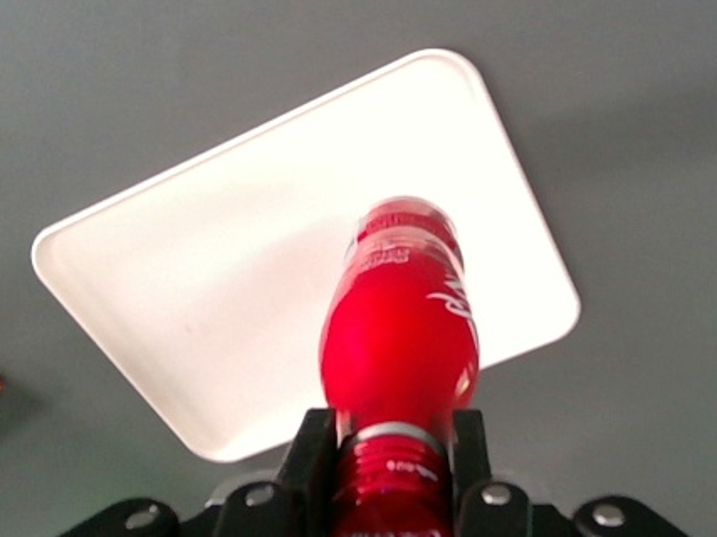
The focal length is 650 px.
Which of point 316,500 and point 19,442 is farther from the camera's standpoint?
point 19,442

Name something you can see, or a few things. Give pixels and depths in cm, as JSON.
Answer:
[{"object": "tray", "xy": [242, 281], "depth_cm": 54.2}, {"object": "coke bottle", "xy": [398, 353], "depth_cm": 17.4}]

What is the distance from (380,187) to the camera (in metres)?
0.490

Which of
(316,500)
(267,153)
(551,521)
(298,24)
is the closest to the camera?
(551,521)

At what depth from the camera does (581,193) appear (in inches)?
18.99

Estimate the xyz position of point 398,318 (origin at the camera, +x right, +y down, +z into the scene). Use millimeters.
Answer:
(12, 14, 184)

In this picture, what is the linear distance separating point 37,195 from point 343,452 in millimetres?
452

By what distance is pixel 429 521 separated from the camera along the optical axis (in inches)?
5.24

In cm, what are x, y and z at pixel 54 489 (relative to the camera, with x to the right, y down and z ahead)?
(-29.2, 21.3, 67.2)

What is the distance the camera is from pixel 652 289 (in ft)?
1.696

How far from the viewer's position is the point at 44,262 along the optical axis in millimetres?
545

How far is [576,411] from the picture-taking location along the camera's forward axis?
58.4cm

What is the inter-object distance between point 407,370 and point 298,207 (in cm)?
34.9

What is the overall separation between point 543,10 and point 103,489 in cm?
59.2

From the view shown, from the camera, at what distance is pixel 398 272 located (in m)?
0.199

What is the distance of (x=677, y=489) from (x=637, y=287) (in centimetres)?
24.4

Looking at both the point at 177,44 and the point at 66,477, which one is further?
the point at 66,477

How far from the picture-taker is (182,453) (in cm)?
63.9
